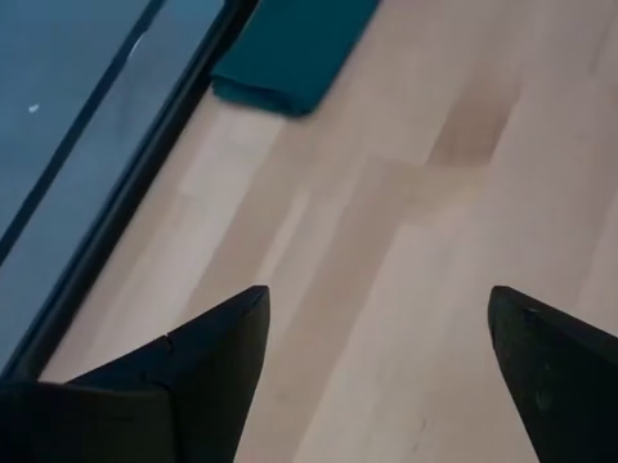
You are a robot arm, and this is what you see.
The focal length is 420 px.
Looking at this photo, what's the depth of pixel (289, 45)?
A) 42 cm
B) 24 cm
A
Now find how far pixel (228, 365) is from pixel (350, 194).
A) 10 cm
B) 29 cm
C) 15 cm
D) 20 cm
B
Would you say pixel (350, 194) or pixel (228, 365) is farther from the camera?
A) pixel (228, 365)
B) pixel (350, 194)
B
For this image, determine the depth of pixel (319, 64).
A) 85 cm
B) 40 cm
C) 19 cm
B
